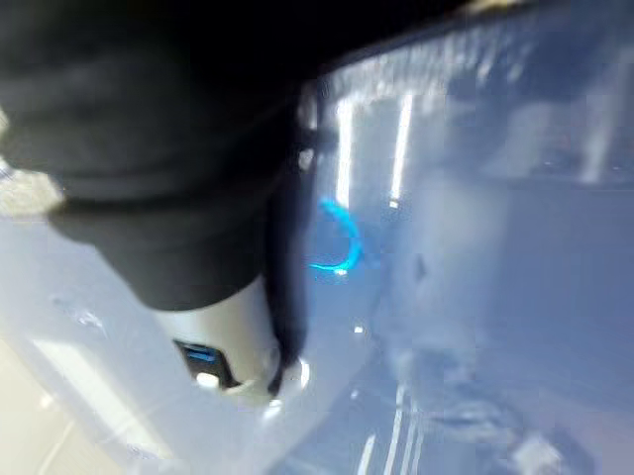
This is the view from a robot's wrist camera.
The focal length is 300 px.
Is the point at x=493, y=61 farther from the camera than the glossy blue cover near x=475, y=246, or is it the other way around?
The glossy blue cover near x=475, y=246.

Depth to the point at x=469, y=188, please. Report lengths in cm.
About 14.5 cm.

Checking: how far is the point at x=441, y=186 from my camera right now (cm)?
About 14.0 cm.

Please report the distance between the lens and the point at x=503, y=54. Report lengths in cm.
About 11.1 cm.

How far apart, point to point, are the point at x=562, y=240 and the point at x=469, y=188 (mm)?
About 56 mm.

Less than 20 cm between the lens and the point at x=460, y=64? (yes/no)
Yes.

